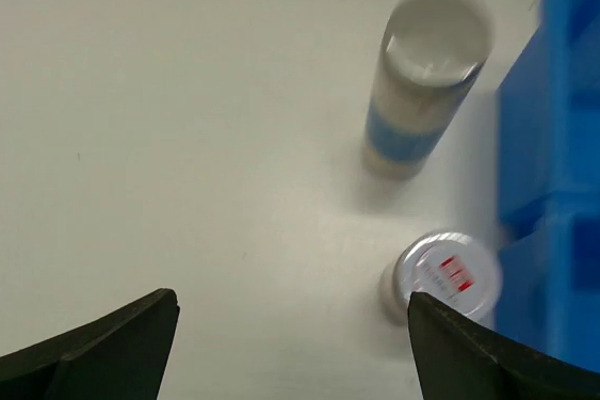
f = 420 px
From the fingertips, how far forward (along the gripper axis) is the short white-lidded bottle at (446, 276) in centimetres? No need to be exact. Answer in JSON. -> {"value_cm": 7}
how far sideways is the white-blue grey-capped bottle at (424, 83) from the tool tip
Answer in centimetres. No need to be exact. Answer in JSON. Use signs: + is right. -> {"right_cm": 7}
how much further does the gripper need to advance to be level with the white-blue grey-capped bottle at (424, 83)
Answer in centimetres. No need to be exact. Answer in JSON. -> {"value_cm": 13}
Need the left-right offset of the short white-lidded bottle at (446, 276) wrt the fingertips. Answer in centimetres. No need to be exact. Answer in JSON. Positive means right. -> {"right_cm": 9}
